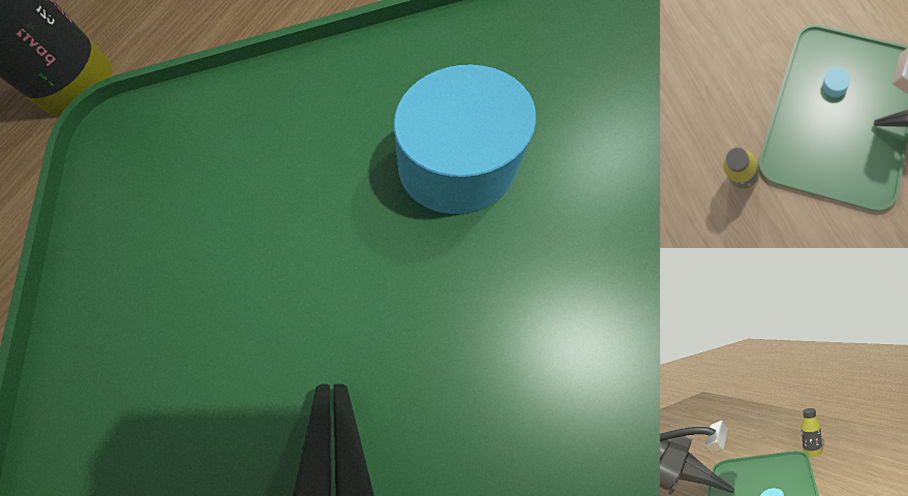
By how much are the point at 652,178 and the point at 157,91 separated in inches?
8.52

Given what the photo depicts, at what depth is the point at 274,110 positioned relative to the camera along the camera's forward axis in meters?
0.175

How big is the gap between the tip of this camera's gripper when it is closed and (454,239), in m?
0.066

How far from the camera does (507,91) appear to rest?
120 millimetres

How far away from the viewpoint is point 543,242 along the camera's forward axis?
0.419ft

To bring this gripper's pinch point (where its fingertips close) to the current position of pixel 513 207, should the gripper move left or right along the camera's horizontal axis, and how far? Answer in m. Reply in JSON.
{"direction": "right", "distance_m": 0.064}

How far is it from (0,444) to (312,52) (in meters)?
0.207

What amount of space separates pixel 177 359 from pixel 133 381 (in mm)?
19

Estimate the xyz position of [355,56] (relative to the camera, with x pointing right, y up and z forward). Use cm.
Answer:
(1.2, 8.8, 17.5)

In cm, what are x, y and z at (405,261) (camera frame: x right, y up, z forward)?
(2.7, -0.5, 13.6)

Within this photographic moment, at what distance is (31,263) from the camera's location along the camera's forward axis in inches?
6.60

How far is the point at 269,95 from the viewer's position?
179mm

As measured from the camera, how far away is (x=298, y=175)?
0.523 feet

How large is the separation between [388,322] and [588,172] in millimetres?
87

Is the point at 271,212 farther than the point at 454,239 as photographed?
Yes

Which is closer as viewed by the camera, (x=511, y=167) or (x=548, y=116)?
(x=511, y=167)

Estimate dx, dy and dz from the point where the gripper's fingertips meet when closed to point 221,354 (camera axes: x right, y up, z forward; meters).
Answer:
(-0.040, 0.004, 0.023)

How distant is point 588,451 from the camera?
0.346 ft

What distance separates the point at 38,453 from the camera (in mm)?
142

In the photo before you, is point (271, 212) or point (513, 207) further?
point (271, 212)

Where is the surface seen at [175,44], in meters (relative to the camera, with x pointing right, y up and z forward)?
(-0.086, 0.113, 0.212)

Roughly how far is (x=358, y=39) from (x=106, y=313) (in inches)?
6.45

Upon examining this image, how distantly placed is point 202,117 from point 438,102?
0.375ft

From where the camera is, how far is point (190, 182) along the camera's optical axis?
0.561 ft
